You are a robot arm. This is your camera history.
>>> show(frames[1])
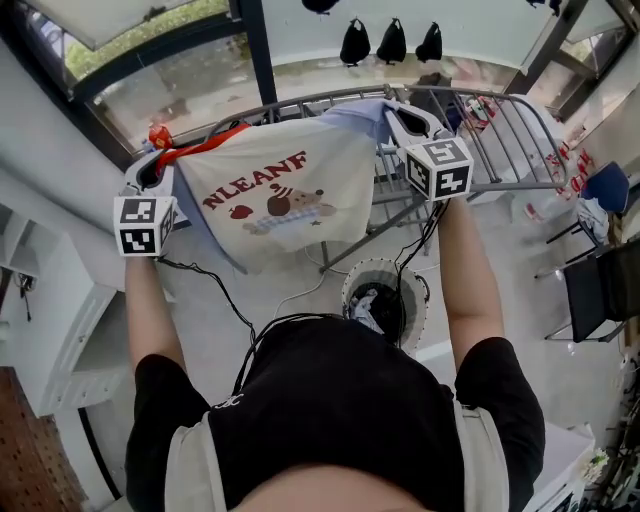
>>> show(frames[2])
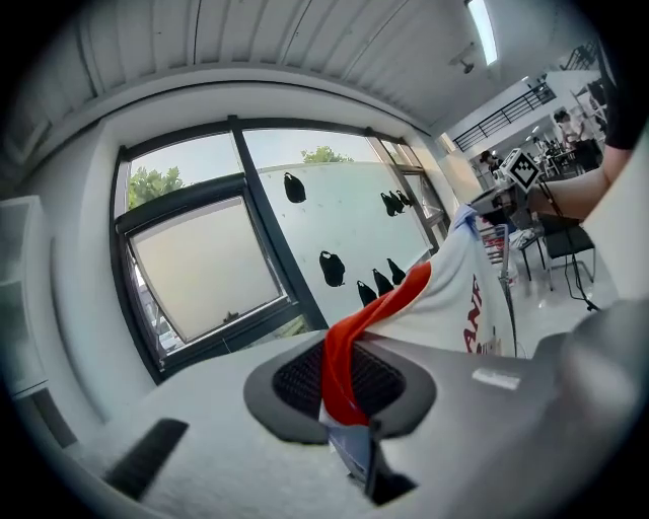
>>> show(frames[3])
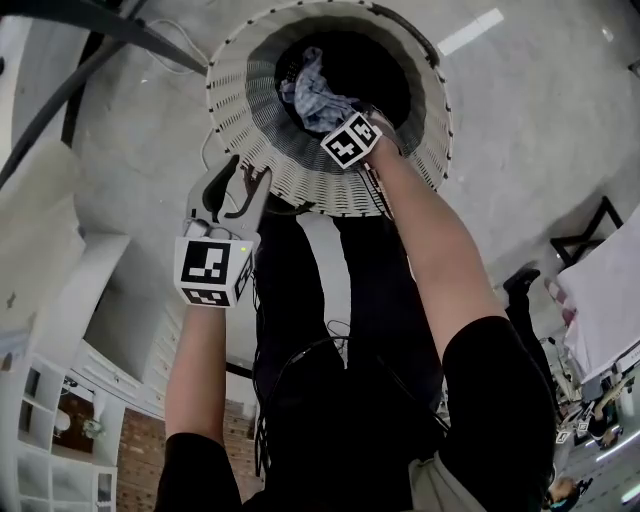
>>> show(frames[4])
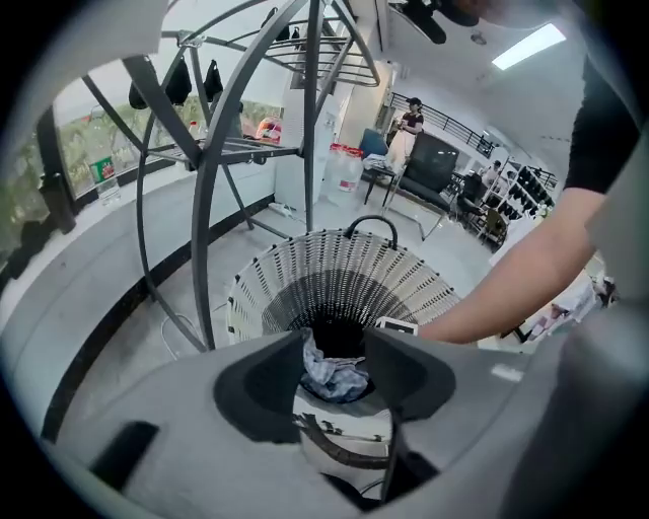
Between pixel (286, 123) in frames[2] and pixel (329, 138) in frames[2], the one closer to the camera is pixel (286, 123) in frames[2].
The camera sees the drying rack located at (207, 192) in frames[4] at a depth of 16 centimetres.
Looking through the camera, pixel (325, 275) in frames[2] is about 101 centimetres away.
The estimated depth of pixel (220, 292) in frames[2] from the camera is 76 centimetres.
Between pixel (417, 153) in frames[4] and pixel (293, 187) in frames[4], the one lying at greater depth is pixel (417, 153) in frames[4].
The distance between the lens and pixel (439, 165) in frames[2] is 194 centimetres.
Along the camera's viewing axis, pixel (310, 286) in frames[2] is 95 centimetres out.
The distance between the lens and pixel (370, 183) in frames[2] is 148 centimetres.
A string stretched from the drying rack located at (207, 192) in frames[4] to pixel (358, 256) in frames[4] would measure 36 centimetres.
